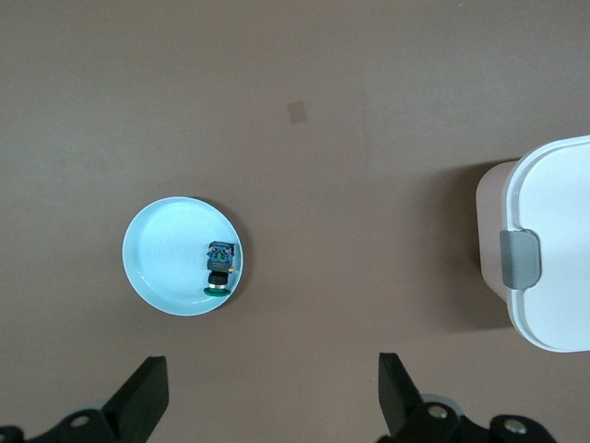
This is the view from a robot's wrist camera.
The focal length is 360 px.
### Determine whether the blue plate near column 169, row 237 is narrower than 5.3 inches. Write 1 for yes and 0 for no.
0

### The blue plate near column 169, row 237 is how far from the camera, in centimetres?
54.8 centimetres

